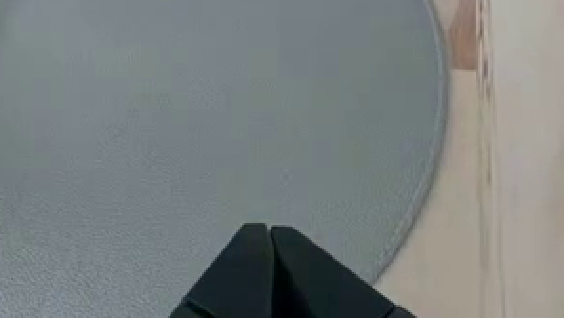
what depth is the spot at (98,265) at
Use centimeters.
The depth is 24 cm.

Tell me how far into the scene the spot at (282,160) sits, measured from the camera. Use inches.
11 in or so.

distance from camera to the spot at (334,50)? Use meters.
0.31 m.

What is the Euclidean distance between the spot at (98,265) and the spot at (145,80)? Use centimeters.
Around 10 cm.

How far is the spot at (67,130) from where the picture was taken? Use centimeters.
Around 28 cm.

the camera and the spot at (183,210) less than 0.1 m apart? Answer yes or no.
No.

